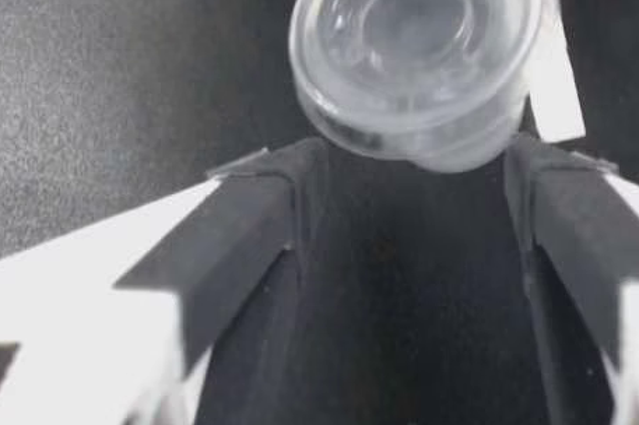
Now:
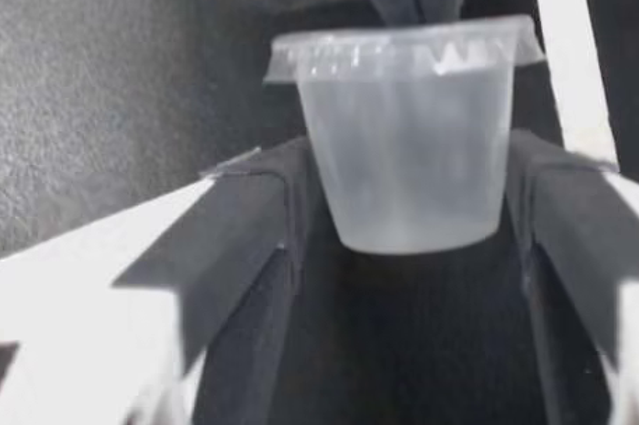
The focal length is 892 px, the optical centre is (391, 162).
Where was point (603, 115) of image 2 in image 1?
[562, 46]
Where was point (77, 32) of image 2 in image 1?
out of view
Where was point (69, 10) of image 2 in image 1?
out of view
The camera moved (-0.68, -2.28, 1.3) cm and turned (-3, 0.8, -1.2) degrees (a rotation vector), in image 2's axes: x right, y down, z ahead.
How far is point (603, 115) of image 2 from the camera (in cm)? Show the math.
Match in image 1: (562, 46)
Lens distortion: small
With the camera's turn undone = (562, 46) rotated by (3, -0.8, 1.2) degrees = (553, 2)
Disparity in y = 2 - 115 = -113 px
Pixels from centre = 2 - 162 = -160 px
Depth = (focal length × move down - pixels from centre × move ahead) / disparity = (892 × (-2.28) - (-160) × 1.3) / (-113) = (-2033.76 - (-208)) / (-113) = -1825.76 / (-113) = 16.2 cm
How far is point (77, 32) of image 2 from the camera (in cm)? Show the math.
Match in image 1: out of view, so can't triangulate
Estimated depth ≈ 19.2 cm
